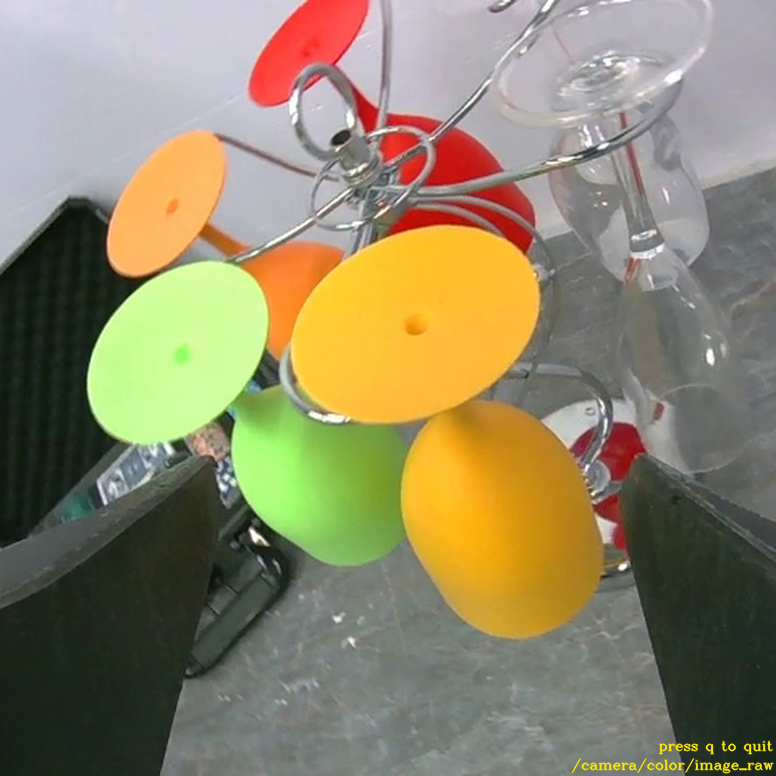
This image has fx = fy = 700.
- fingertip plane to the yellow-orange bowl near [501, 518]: 42 millimeters.
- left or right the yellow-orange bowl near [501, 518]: Right.
